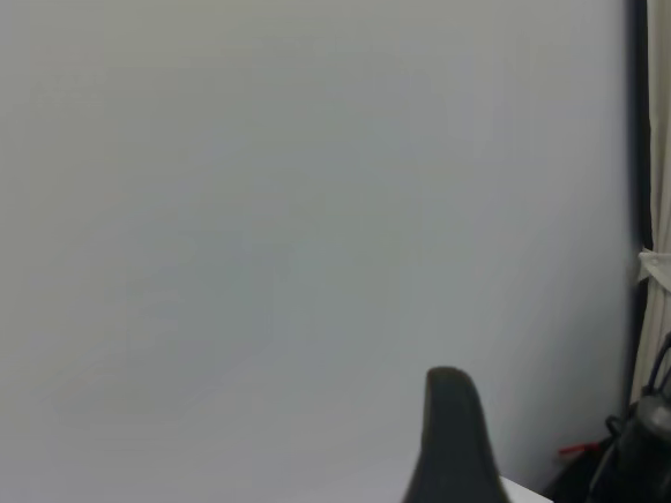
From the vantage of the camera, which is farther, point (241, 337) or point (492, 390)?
point (492, 390)

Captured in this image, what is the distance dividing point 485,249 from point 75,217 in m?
0.51

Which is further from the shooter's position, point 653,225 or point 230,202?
point 653,225

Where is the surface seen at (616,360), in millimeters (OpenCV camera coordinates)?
(475, 185, 1207)

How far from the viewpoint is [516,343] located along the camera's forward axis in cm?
102.1

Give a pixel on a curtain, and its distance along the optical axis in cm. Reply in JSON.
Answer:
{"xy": [666, 201], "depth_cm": 105.4}

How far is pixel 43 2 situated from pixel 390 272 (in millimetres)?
458

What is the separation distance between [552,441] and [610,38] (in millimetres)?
644

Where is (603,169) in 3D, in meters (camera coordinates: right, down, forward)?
(0.372, -0.115, 0.991)

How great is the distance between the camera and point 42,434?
639 millimetres

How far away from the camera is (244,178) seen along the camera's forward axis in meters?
0.66

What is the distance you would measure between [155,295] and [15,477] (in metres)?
0.20

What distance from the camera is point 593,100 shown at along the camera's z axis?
3.054 ft

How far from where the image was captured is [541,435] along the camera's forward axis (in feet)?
3.77

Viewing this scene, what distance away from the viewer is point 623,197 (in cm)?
104.4

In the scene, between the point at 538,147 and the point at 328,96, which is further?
the point at 538,147

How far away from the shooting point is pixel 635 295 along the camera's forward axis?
1.17 m

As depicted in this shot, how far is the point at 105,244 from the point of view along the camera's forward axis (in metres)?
0.60
